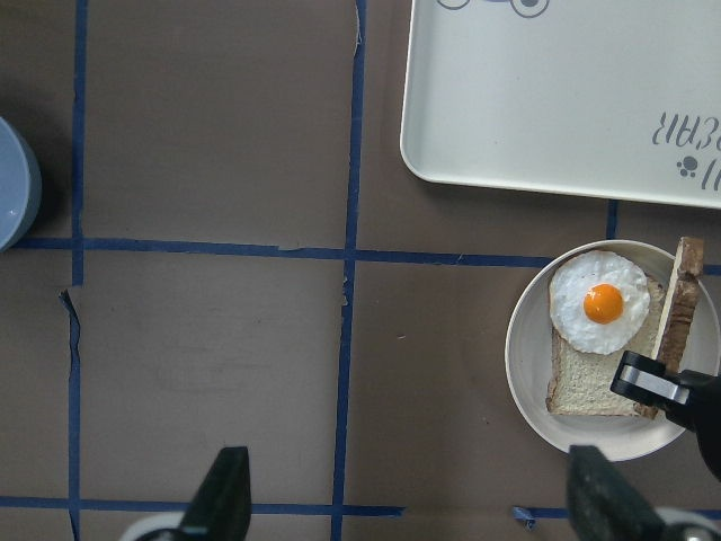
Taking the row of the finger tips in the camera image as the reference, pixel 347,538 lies below it.
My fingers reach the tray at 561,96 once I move 0.163 m right, 0.180 m up and 0.334 m forward.
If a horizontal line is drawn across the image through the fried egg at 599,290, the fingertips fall below it.
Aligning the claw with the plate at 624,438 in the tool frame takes 0.224 m right and 0.130 m down.
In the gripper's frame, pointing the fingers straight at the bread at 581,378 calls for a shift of 0.181 m right and 0.072 m down.
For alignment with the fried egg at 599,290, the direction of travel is right.
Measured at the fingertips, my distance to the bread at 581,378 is 0.361 m.
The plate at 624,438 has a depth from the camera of 0.478 m.
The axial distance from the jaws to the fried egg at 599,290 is 0.294 m.
